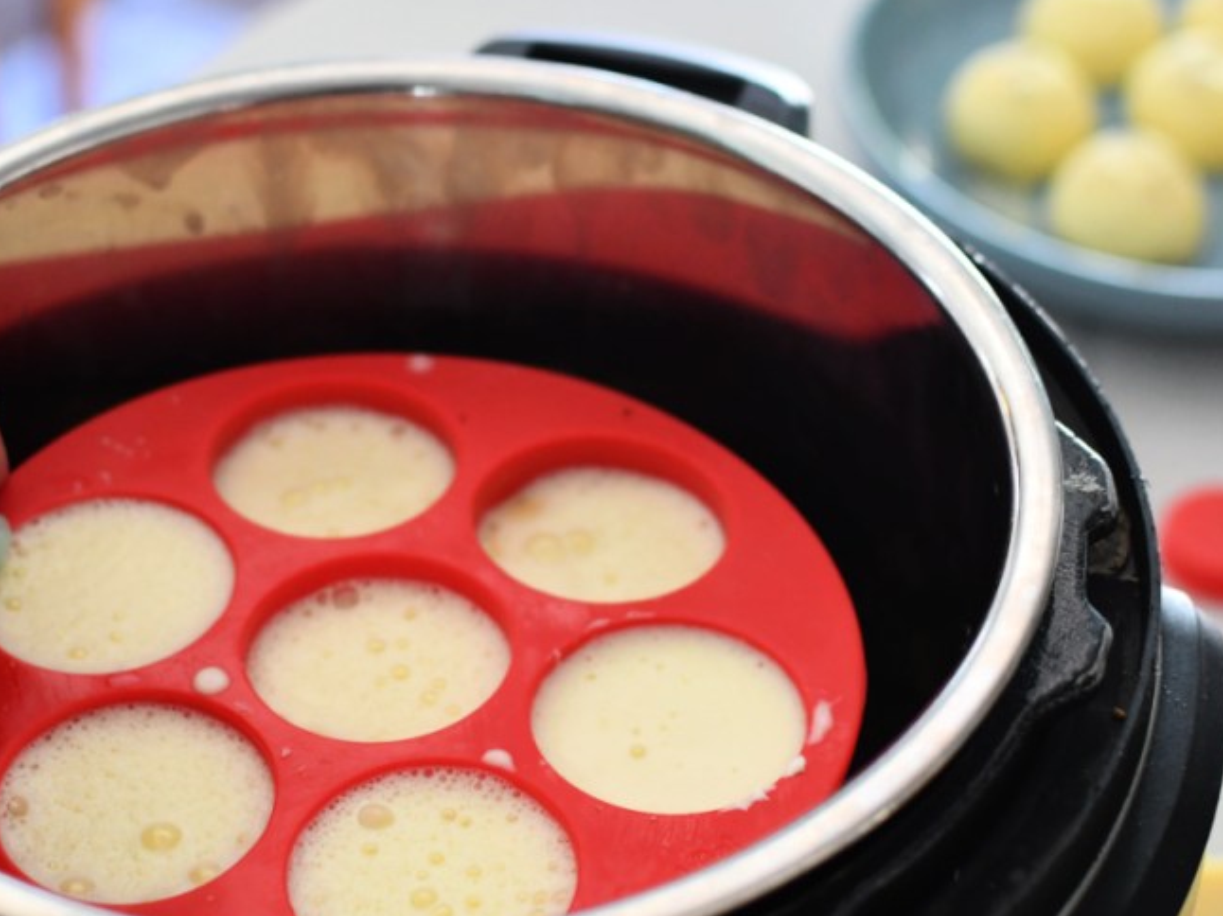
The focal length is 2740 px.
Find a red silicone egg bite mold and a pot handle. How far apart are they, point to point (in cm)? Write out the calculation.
Red silicone egg bite mold: pixel (430, 549), depth ≈ 59.3 cm
Pot handle: pixel (674, 70), depth ≈ 62.6 cm
Difference across the image ≈ 12.1 cm
Depth difference = 62.6 − 59.3 = 3.3 cm
Total distance = √(difference across the image² + depth difference²) = √(12.1² + 3.3²) = 12.5 cm
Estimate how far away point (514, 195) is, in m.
0.619
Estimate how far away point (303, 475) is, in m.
0.622
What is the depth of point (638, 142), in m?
0.600
